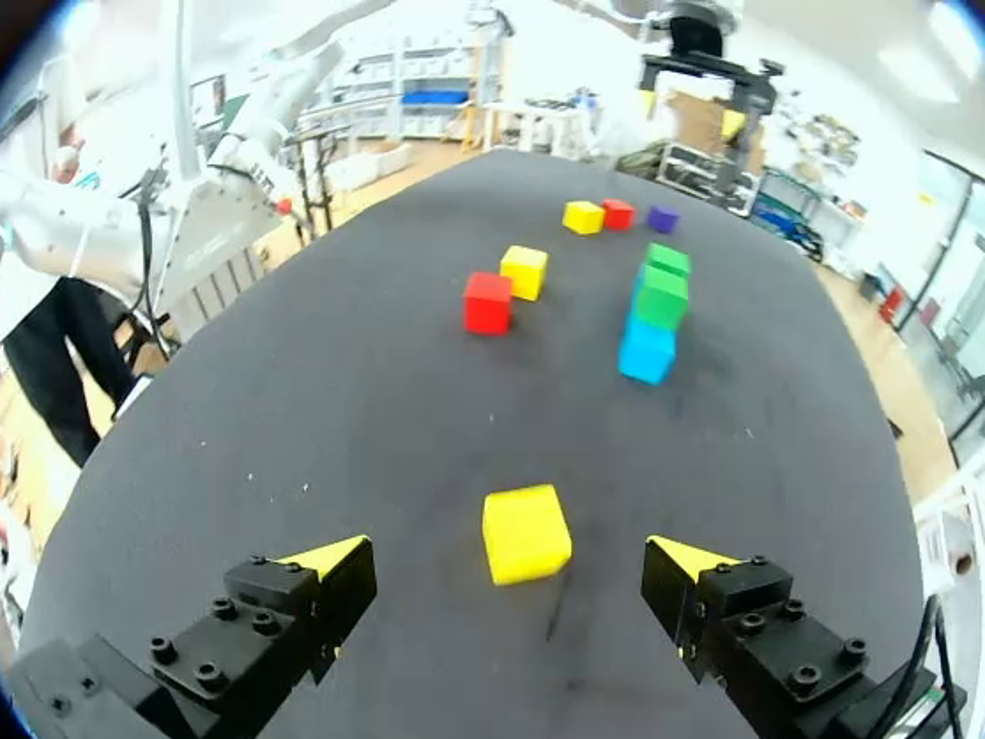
(1) Turned upside down by a half turn, would the image show the purple cube @ (662, 220) in its left half?
Solution: Yes
(2) Would shoving the purple cube @ (662, 220) rightward bring it closer to the middle of the picture?
Solution: No
(3) Would an on-camera flash light the end yellow cube @ (584, 216) more strongly than the red cube @ (488, 290)?
Solution: No
(4) With two side-by-side cameras at this spot, which would have the smaller pixel offset between views: the purple cube @ (662, 220) or the red cube @ (488, 290)?
Solution: The purple cube
